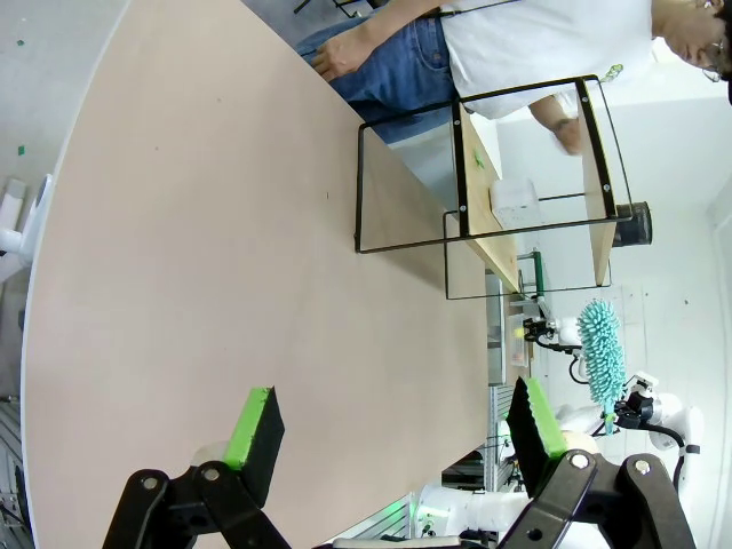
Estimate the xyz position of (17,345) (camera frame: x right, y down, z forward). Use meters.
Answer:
(-0.882, 0.165, 0.772)

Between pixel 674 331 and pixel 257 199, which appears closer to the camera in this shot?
pixel 257 199

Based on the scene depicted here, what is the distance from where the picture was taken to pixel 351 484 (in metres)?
0.500

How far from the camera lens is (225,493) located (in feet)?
0.293

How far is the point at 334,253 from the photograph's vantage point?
520 millimetres

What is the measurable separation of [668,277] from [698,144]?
1243 millimetres

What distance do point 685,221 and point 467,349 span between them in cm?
311.5

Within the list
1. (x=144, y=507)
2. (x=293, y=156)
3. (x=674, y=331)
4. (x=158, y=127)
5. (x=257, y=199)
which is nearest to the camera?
(x=144, y=507)

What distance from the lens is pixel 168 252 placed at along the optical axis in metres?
0.301

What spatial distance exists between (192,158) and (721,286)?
12.554 ft

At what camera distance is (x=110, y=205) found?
25.5 cm

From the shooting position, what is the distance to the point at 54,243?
21.4 cm

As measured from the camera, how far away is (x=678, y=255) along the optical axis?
2.784 meters

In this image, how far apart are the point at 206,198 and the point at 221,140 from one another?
0.063 meters

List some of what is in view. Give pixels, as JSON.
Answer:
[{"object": "shelf", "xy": [480, 172]}]

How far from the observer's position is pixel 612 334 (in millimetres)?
806

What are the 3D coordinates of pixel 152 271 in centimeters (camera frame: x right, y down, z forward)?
(-16.2, -0.7, 28.7)

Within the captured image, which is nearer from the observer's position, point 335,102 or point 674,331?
point 335,102
